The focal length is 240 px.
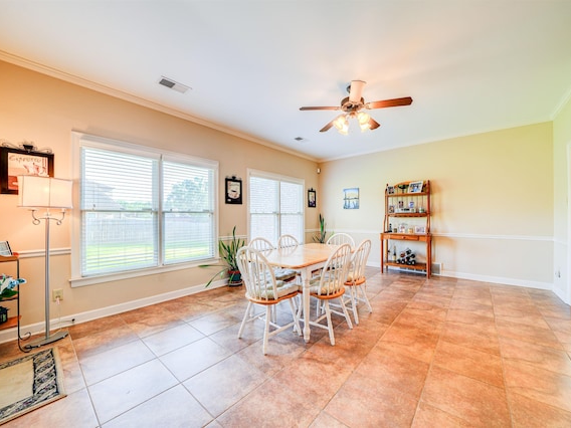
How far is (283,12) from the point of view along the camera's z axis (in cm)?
186

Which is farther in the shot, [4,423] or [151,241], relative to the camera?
[151,241]

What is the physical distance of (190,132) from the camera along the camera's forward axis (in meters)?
3.90

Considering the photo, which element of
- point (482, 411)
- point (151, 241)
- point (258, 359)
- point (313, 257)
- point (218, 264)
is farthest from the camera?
point (218, 264)

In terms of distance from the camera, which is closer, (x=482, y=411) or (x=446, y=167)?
(x=482, y=411)

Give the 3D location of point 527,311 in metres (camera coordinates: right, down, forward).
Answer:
(3.07, 1.24, 2.88)

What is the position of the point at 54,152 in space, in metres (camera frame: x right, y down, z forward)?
(-2.54, -0.68, 2.78)

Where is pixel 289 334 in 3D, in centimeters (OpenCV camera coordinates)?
(5, 127, 253)

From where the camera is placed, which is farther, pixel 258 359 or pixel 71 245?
pixel 71 245

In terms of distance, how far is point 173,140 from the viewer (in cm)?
371

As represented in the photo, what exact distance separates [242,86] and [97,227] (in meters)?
2.47

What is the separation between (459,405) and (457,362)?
546mm

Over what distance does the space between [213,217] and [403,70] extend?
134 inches

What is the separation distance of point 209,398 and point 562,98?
17.4 feet

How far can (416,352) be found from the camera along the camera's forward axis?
2.13m

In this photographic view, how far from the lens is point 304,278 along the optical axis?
2327 mm

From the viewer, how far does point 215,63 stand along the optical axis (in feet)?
8.29

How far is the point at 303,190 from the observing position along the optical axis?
239 inches

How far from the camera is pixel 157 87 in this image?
3.05 m

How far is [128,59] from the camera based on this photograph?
8.27ft

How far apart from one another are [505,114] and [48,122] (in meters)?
6.07

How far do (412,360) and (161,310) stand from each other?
2974 millimetres

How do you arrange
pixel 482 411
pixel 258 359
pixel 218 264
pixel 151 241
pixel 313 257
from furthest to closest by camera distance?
pixel 218 264
pixel 151 241
pixel 313 257
pixel 258 359
pixel 482 411
